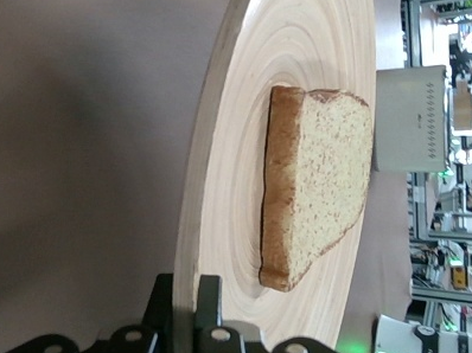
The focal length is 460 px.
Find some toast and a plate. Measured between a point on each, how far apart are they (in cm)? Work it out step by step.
Toast: pixel (313, 183), depth: about 28.0 cm
Plate: pixel (294, 34), depth: about 26.3 cm
Gap across the image: about 8.7 cm
Depth gap = 28.0 - 26.3 = 1.7 cm
Total distance = sqrt(gap across the image^2 + depth gap^2) = sqrt(8.7^2 + 1.7^2) = 8.9 cm
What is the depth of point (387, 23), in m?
1.397
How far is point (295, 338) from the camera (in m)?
0.116
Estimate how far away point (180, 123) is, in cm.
41.7
